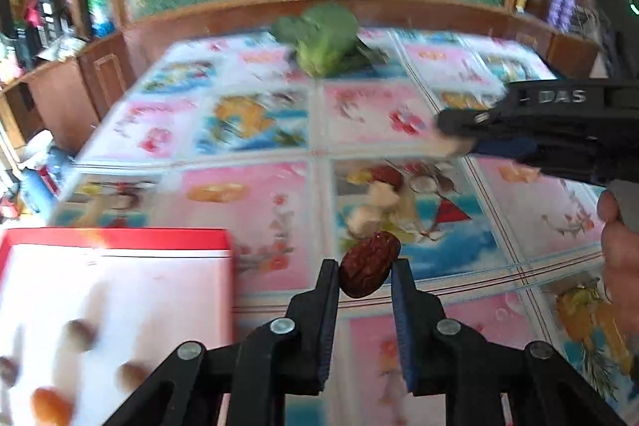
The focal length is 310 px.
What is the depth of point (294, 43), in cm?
37.0
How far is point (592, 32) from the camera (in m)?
1.134
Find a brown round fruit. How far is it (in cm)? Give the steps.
Position in the image: (364, 269)
Edges: (346, 293), (389, 233)
Apparent size = √((389 - 346)² + (293 - 233)²) = 74 px
Physical size ≈ 2.9 cm
Depth = focal length × physical size / apparent size = 310 × 2.9 / 74 = 12.1 cm
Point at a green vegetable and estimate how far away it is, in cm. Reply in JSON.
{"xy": [325, 42], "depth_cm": 35.6}
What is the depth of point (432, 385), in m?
0.063
